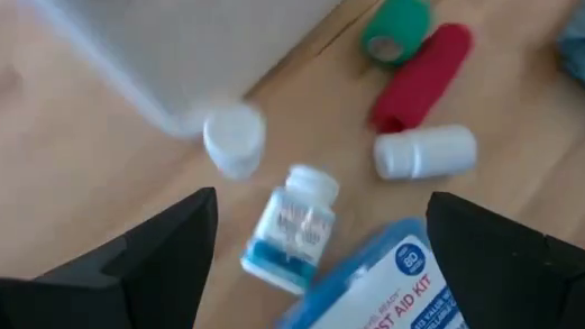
Taking the white-capped bottle at (232, 139) as the fixed target, in which direction, right or left, must the red roll at (421, 74) travel within the frame? left
Going by the photo, to move the red roll at (421, 74) to where the small blue-labelled bottle at (292, 229) is, would you go right or left? left
answer left or right: which way must the green roll at (398, 27) move to be horizontally centred in the image? left
Is the small blue-labelled bottle at (292, 229) skinnier than 3 cm? Answer yes or no. no
